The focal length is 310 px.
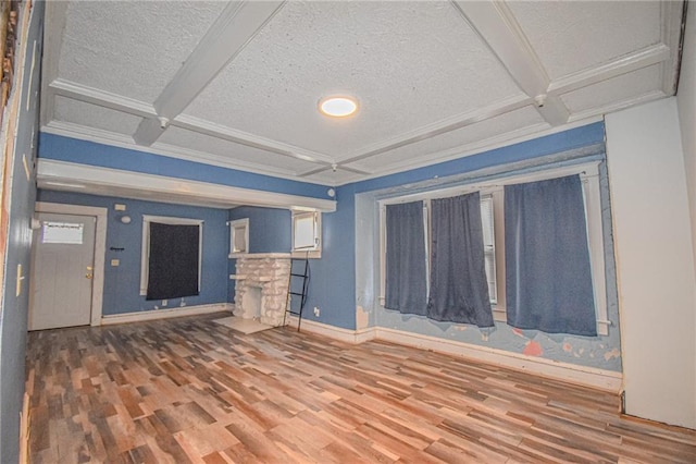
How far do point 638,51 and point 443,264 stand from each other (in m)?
2.79

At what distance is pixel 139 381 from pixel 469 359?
3694 millimetres

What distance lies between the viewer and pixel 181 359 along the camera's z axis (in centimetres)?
391

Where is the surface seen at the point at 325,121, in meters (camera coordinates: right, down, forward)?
(-0.20, -0.98, 2.76)

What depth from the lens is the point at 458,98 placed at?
2391 millimetres

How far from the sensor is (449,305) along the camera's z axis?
4.08m

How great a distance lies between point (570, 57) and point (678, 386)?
2.45m

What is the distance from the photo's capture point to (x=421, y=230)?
176 inches

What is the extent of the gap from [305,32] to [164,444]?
2.76 m

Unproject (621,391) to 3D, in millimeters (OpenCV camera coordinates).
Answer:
(2289, 1334, 2609)

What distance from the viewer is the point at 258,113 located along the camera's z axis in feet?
8.54

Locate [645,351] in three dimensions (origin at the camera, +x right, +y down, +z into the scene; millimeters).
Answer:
(2266, 907, 2375)

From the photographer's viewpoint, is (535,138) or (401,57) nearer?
(401,57)

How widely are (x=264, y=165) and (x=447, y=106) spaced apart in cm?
241

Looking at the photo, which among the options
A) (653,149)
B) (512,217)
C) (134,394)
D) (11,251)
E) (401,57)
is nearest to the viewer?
(11,251)

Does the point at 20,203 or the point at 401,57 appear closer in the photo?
the point at 20,203

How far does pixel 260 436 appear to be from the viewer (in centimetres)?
224

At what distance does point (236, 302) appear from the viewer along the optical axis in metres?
6.84

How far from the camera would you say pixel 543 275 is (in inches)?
131

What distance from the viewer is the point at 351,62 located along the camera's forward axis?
1908 millimetres

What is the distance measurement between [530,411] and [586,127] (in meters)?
2.49

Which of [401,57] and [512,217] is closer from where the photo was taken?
[401,57]

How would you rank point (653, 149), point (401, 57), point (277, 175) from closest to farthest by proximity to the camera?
point (401, 57)
point (653, 149)
point (277, 175)
